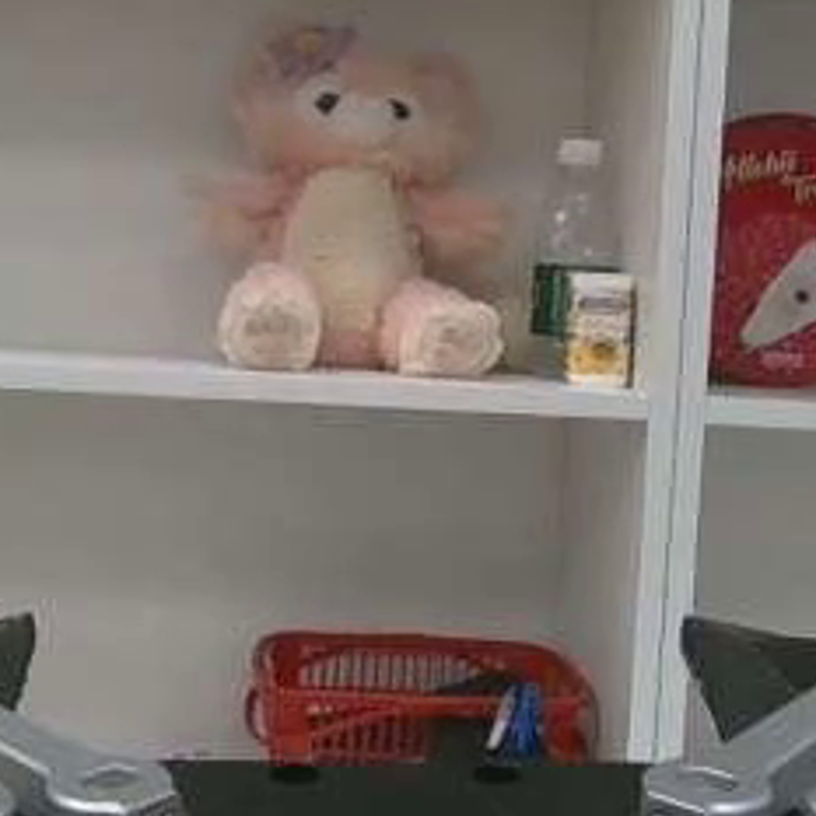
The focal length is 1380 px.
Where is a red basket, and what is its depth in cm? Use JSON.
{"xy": [330, 695], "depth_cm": 97.7}
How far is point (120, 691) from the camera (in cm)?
116.2
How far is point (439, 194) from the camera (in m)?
1.071
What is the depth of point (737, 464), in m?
1.174
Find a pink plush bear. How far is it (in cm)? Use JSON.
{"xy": [355, 229], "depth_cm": 103.1}
